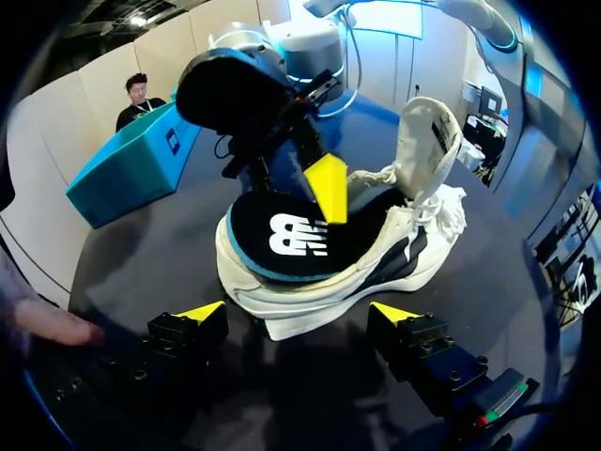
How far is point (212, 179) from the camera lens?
345 mm

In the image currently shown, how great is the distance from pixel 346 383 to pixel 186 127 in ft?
2.045

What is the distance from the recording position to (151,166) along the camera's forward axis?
0.276 m

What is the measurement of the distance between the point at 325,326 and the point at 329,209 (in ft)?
0.413

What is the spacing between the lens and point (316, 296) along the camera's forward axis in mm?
122

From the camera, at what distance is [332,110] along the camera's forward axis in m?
0.522

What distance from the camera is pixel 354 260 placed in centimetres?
12.4

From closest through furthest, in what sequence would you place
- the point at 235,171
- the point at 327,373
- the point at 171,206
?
the point at 327,373 → the point at 235,171 → the point at 171,206

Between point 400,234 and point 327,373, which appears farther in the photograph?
point 327,373

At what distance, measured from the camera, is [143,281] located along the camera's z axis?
0.218 meters

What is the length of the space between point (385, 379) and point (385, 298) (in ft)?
0.284

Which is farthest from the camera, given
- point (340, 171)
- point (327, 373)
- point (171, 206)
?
point (171, 206)

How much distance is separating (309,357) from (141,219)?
378 mm

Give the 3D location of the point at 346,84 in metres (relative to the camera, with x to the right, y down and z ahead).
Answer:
(0.514, -1.555, 1.652)

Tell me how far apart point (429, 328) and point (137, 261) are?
0.362 meters

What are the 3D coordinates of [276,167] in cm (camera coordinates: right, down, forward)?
(-4.0, -11.3, 34.5)

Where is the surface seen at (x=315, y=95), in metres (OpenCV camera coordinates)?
(0.013, -0.102, 0.126)

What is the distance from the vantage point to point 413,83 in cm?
153.3

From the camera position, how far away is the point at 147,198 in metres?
0.321

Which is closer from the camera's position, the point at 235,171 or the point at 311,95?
the point at 311,95

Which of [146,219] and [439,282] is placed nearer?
[439,282]

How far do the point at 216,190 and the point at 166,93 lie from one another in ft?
8.085

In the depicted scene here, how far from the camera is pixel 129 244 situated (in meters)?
0.265
